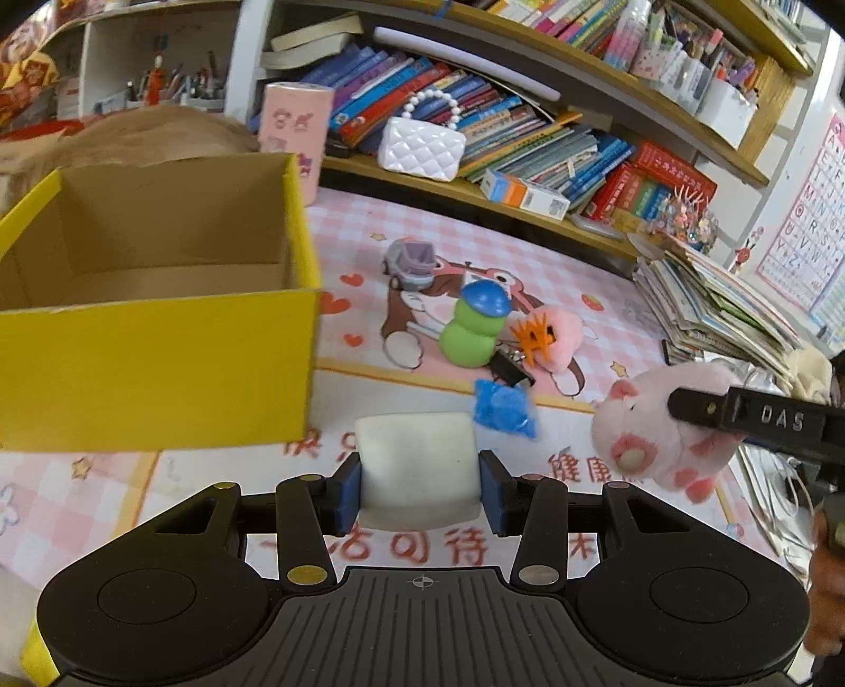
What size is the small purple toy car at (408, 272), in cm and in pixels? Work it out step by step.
Actual span ≈ 5.3 cm
Edges: (406, 291), (414, 240)
Span in the image = √((414 − 406)² + (291 − 240)²) = 52 px
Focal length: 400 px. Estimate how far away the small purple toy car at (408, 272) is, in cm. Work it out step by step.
Distance from the camera = focal length × actual span / span in the image = 400 × 5.3 / 52 = 40.8 cm
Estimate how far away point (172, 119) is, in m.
0.349
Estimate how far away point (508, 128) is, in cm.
55.6
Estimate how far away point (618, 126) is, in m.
0.610
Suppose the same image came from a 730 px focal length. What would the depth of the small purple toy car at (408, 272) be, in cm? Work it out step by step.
Distance from the camera = focal length × actual span / span in the image = 730 × 5.3 / 52 = 74.4 cm
